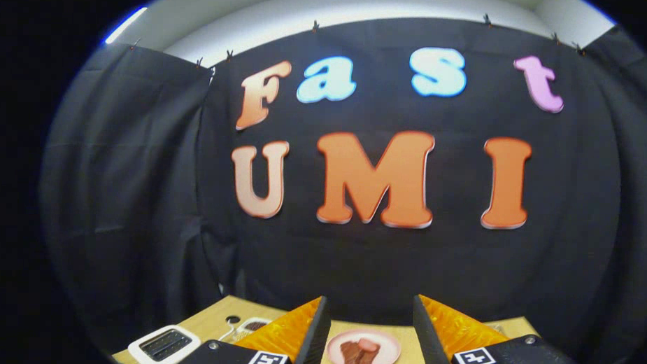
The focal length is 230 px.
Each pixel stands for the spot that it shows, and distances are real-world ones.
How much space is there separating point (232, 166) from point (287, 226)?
1.342ft

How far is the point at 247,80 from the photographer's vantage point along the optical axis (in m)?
0.970

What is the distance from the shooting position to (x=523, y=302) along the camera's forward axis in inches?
16.53

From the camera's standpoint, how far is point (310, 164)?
767 mm

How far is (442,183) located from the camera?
574mm

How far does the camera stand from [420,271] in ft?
1.922

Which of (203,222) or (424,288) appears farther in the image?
(203,222)

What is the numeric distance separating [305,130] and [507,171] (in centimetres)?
66.5

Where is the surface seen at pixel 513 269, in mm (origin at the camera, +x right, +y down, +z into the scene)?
(549, 287, 457)

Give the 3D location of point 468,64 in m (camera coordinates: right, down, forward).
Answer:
(0.446, -0.478, 0.562)

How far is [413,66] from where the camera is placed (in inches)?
25.25

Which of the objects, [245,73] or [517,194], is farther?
[245,73]

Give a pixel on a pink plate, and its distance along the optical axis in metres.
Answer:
[363,351], 0.411 metres

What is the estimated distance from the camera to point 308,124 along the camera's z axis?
2.570 ft

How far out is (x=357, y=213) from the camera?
685 millimetres

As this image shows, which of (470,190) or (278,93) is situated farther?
(278,93)

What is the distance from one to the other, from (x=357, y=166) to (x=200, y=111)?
3.132 feet

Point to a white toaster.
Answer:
(164, 347)

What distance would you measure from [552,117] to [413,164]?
1.747 ft
